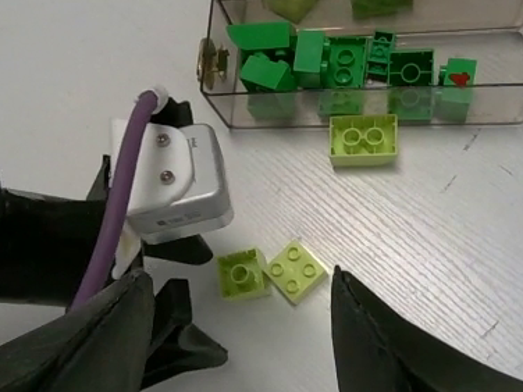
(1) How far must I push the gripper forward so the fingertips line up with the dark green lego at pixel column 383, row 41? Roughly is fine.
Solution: 11 inches
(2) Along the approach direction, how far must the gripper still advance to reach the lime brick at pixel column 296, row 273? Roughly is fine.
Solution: 5 inches
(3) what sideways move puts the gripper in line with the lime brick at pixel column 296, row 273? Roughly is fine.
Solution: right: 1 inch
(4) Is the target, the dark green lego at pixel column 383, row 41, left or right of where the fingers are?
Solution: right
